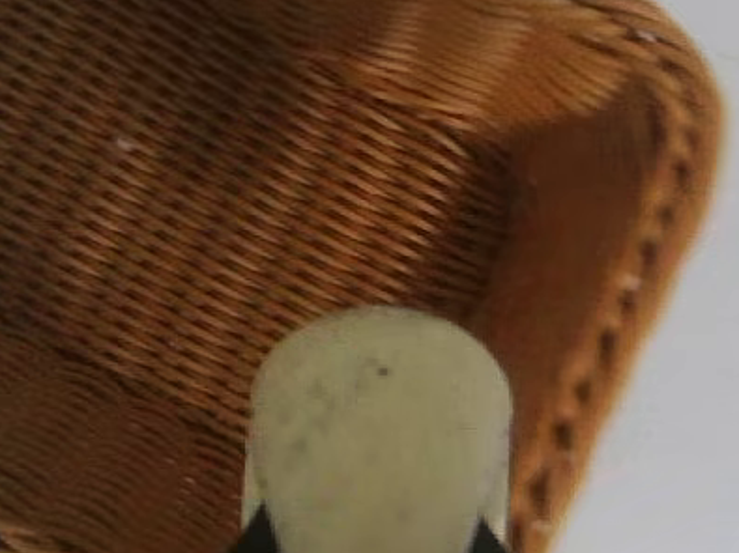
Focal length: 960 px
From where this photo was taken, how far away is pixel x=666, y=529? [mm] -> 296 millimetres
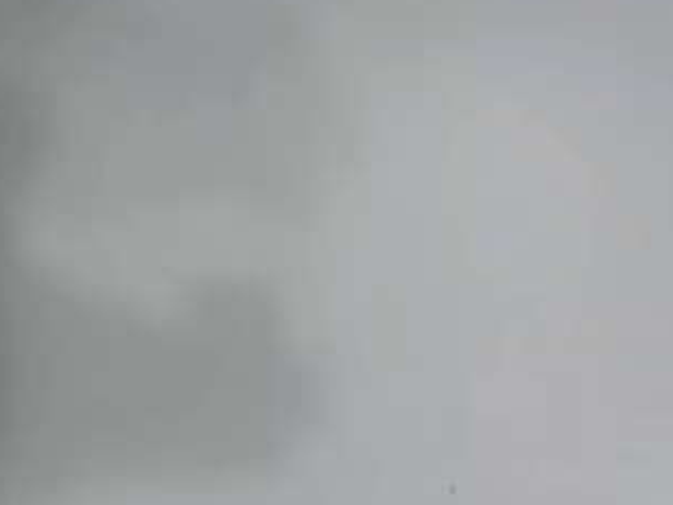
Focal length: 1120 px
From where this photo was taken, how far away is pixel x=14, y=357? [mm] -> 361 millimetres
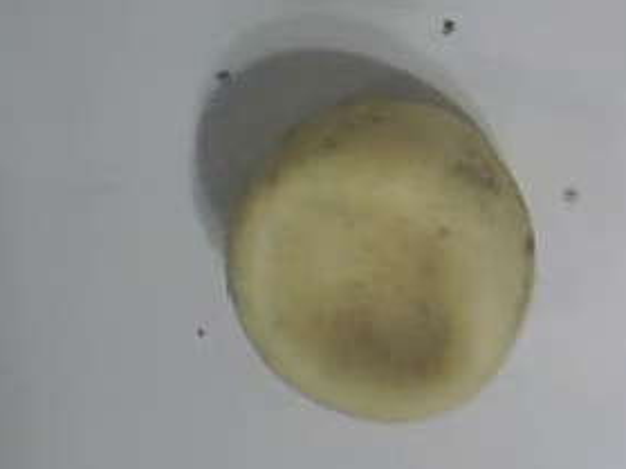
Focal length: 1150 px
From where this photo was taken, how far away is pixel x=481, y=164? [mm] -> 212 millimetres
